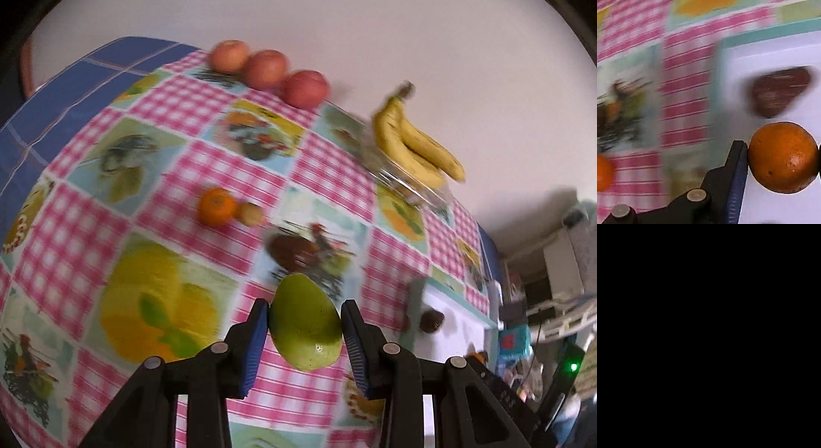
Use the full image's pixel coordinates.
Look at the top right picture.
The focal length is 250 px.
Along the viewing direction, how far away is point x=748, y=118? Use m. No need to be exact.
0.20 metres, roughly.

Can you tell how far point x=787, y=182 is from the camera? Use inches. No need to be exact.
Roughly 4 inches.

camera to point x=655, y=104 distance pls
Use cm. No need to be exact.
Maybe 26 centimetres.

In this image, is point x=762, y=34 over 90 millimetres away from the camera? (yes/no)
Yes.

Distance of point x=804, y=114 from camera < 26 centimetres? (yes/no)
Yes.

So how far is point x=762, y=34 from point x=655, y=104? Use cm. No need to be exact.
approx 13 centimetres

